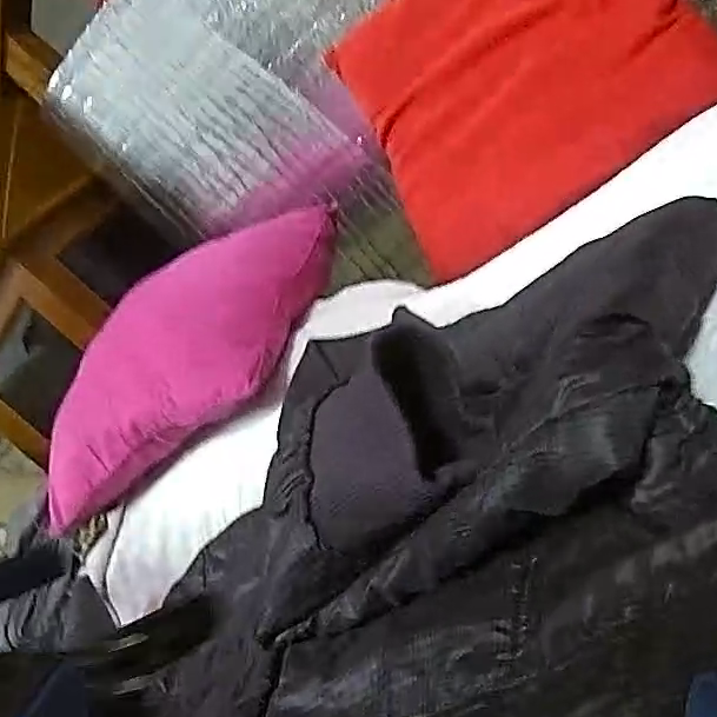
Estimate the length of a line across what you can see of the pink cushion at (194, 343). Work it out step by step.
Physical size ~ 39.9 cm
Endpoints: (49, 449), (334, 243)
Apparent size = sqrt((334 - 49)**2 + (449 - 243)**2) = 352 px
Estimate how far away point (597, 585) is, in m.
0.213
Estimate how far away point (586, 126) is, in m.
0.589
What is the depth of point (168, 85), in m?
0.885
